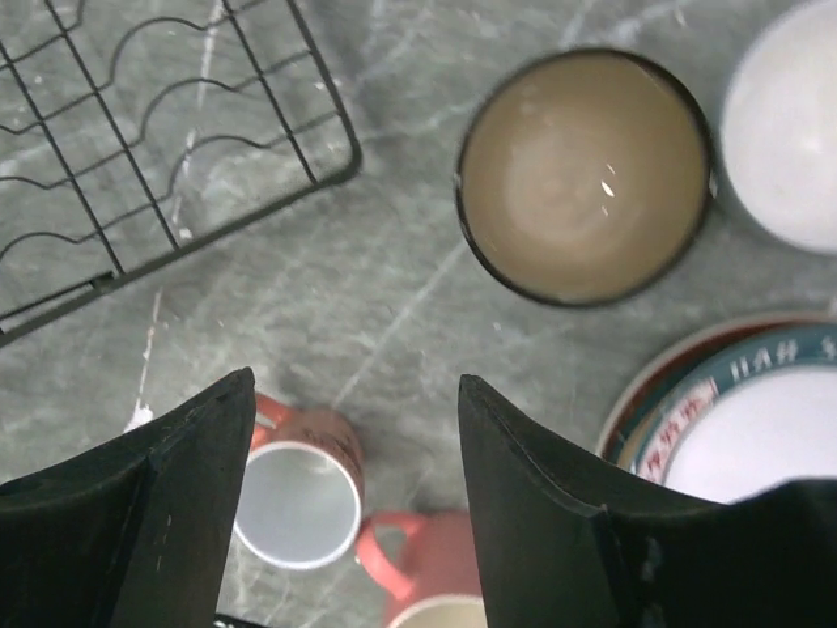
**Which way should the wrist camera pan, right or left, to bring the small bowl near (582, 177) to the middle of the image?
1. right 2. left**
1

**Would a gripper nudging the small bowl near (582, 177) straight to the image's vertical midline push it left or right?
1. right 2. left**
2

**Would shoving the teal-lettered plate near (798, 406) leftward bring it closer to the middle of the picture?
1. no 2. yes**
2

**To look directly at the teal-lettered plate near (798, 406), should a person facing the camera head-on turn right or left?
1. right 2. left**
2

